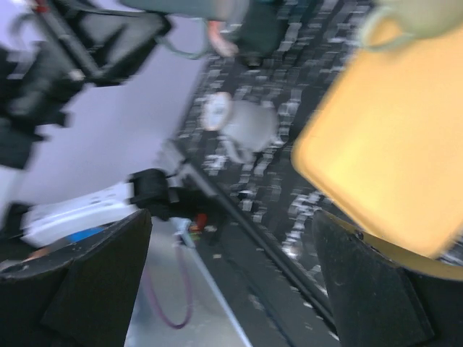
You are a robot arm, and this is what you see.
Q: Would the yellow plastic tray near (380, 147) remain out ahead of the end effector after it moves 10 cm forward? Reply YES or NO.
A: YES
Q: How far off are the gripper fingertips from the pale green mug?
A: 28.9 cm
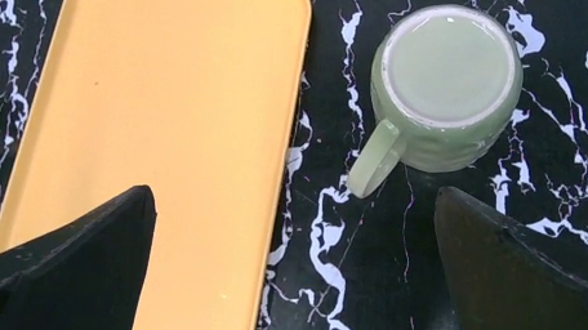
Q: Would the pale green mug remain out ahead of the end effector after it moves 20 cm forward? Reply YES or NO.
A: NO
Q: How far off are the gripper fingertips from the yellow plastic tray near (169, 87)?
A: 28.0 cm
